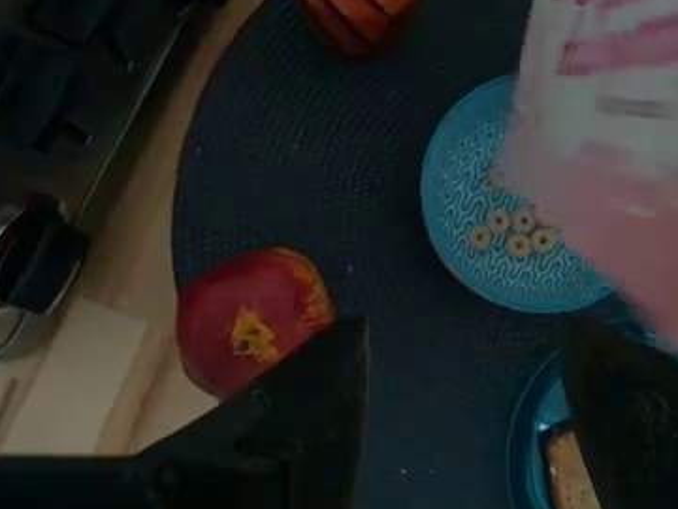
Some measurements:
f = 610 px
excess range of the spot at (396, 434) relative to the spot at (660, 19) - 18.1 centimetres
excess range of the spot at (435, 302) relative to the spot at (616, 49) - 16.1 centimetres
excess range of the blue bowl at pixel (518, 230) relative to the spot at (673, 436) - 22.5 centimetres
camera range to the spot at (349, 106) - 35.3 centimetres
